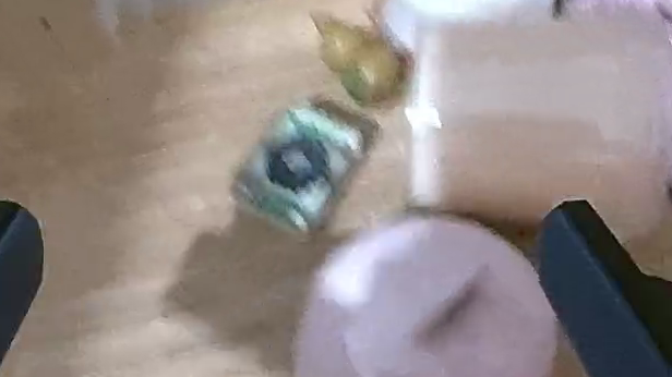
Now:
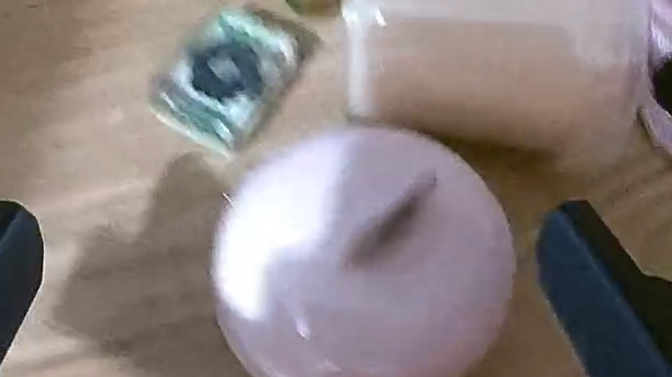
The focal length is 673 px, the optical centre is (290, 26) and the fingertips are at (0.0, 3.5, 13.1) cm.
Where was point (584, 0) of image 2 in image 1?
[617, 95]
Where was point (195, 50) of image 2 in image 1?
[270, 146]
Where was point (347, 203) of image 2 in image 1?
[409, 280]
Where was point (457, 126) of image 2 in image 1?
[505, 213]
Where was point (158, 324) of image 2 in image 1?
out of view
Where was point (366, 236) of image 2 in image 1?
[426, 309]
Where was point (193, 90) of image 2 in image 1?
[269, 182]
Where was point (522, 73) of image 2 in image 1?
[563, 164]
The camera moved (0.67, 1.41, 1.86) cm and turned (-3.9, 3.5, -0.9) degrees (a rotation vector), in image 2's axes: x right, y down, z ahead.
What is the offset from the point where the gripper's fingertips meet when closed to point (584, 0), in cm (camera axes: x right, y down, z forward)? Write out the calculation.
In image 1: (617, 95)
Lens distortion: too large to triangulate
Depth ≈ 13.2 cm
Right of the camera ≈ 6.2 cm
Down from the camera ≈ -0.5 cm
From the fingertips = (right, down, depth) − fingertips = (6.2, -0.5, 13.2) − (0.0, 3.5, 13.1) = (6.2, -4.0, 0.1) cm
Is that point where the fingertips would close? no
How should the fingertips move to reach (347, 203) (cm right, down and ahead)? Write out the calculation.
In image 1: (409, 280)
Lens distortion: too large to triangulate
Depth ≈ 12.1 cm
Right of the camera = (x − centre x) × depth / focal length = (347 − 290) × 12.1 / 673 = 1.0 cm
Down from the camera = (y − centre y) × depth / focal length = (203 − 26) × 12.1 / 673 = 3.2 cm
From the fingertips = (right, down, depth) − fingertips = (1.0, 3.2, 12.1) − (0.0, 3.5, 13.1) = (1.0, -0.3, -1.0) cm
Is that point where the fingertips would close? yes
